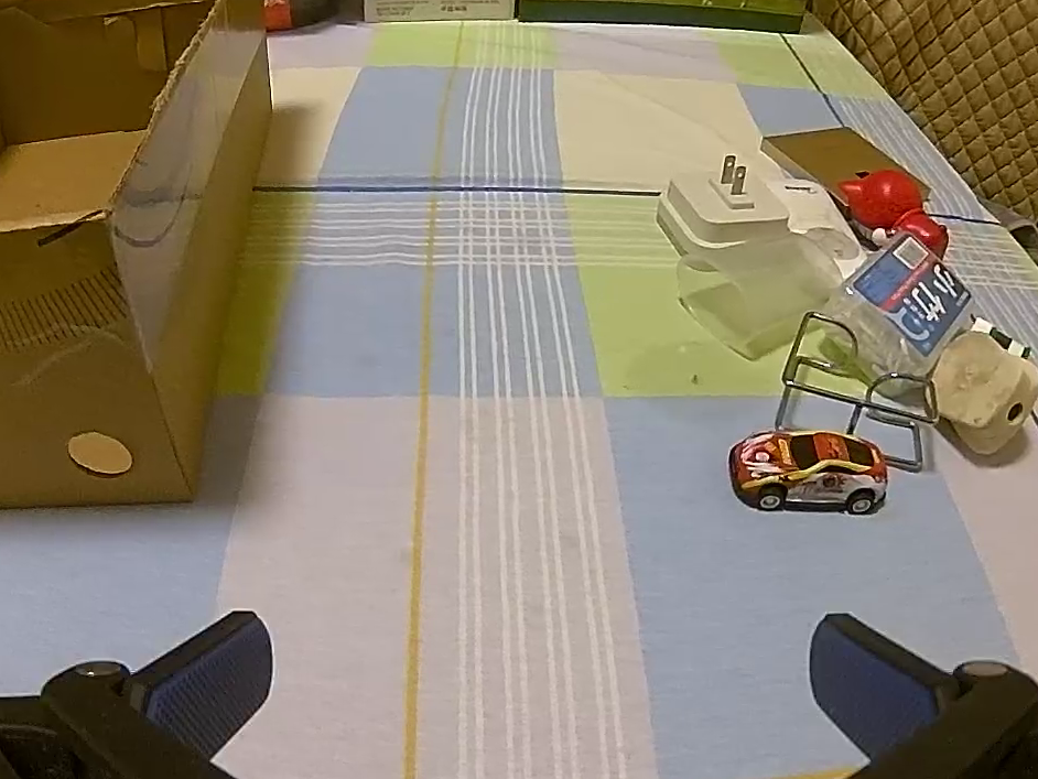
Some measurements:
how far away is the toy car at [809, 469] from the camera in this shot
11.9 inches

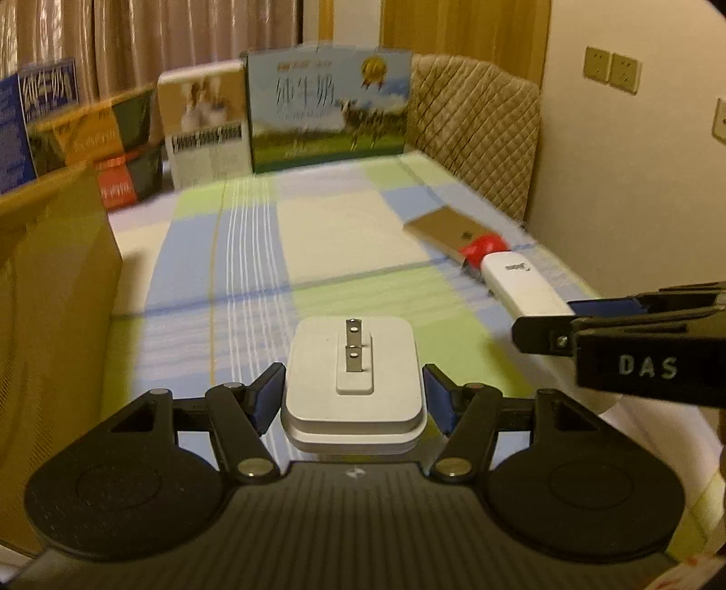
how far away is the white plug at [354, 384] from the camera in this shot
5.0 inches

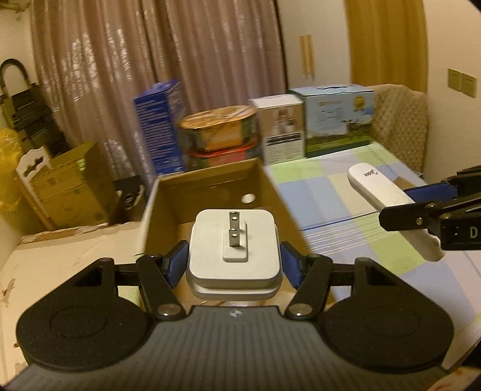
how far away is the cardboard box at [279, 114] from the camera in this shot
23.1 inches

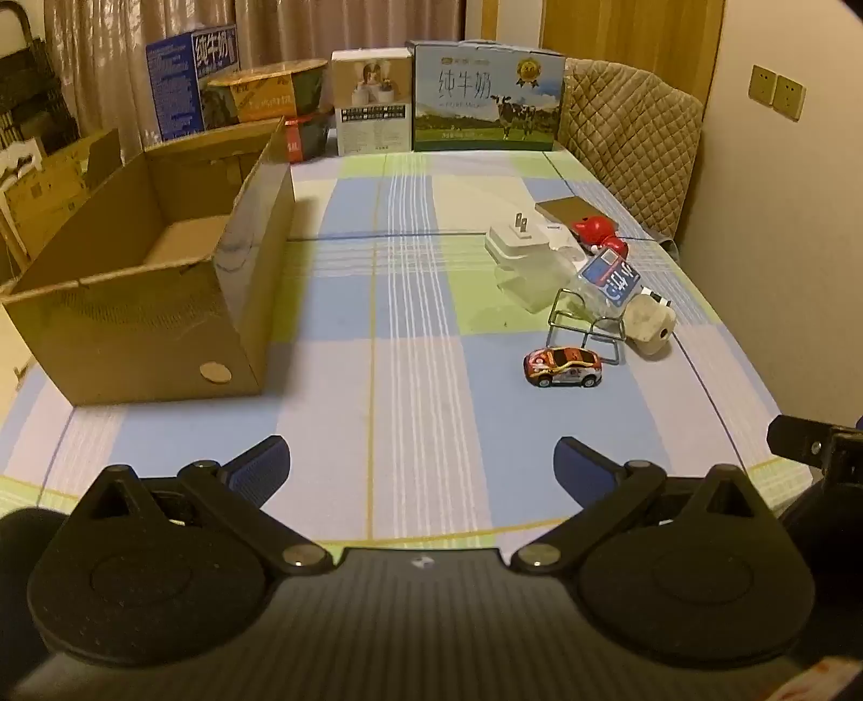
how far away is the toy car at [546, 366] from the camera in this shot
11.9 inches

